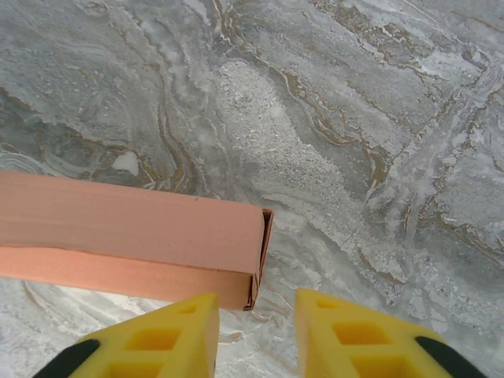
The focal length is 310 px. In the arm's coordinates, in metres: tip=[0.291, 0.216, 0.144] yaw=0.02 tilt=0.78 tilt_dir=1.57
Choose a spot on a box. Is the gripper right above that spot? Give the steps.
Box: at (118, 239)
Going straight down, the gripper lands at: (255, 303)
Offset right in the image ≈ -0.050 m
Offset up in the image ≈ 0.023 m
Image right, in the arm's axes = (cos(yaw), sin(yaw)) = (cos(0.02), sin(0.02)) = (1.000, 0.020)
Image up, in the arm's axes = (-sin(yaw), cos(yaw)) = (-0.020, 1.000)
Move = offset right * image right + offset up * image up = -0.050 * (1.000, 0.020) + 0.023 * (-0.020, 1.000) = (-0.050, 0.022) m
New position = tip + move = (0.291, 0.216) + (-0.050, 0.022) = (0.241, 0.238) m
Distance to move = sqrt((-0.050)^2 + 0.022^2) = 0.055 m
Lined up (within 0.02 m)? 0.055 >= 0.02, so no
